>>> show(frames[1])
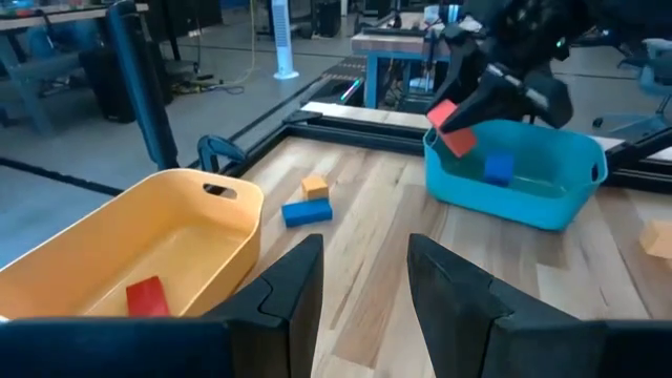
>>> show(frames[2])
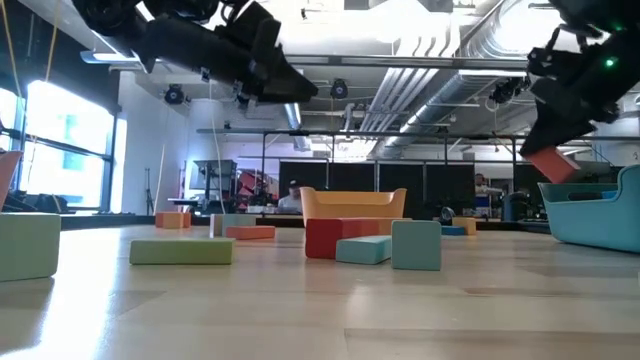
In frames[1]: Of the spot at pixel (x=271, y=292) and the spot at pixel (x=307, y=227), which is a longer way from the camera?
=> the spot at pixel (x=307, y=227)
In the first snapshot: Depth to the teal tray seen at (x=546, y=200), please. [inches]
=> 14.7 inches
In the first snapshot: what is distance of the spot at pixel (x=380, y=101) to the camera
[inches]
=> 67.2 inches
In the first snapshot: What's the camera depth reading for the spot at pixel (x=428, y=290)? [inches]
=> 3.4 inches
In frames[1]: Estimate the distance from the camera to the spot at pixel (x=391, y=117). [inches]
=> 27.7 inches
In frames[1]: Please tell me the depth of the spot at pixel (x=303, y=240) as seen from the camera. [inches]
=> 3.9 inches
